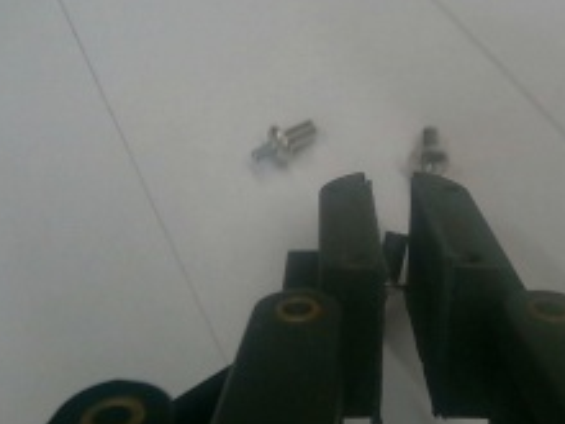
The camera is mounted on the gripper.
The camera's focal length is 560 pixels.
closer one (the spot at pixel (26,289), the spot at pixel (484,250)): The spot at pixel (484,250)
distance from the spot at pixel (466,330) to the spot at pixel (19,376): 9 cm
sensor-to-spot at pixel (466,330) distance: 7 cm
